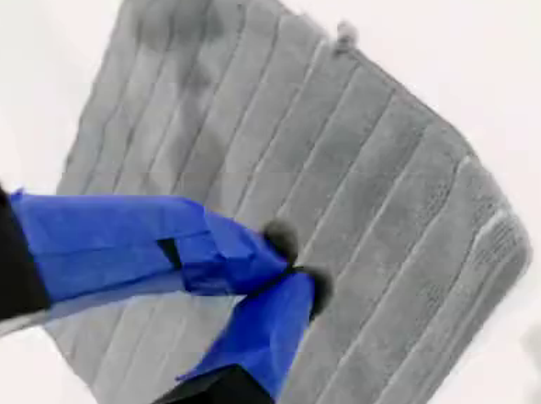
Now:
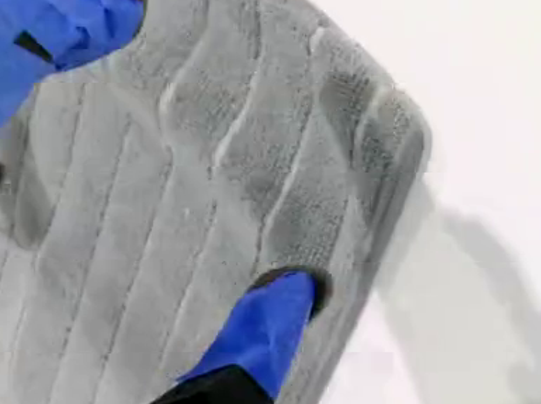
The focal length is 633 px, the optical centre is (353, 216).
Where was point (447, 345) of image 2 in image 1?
out of view
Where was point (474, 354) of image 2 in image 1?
out of view
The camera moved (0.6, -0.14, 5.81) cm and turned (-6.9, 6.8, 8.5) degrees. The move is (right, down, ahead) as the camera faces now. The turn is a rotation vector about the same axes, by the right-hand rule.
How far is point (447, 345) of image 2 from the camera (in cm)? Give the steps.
Match in image 1: out of view, so can't triangulate
Depth ≈ 20.6 cm
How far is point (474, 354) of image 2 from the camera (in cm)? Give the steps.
Match in image 1: out of view, so can't triangulate
Depth ≈ 20.2 cm
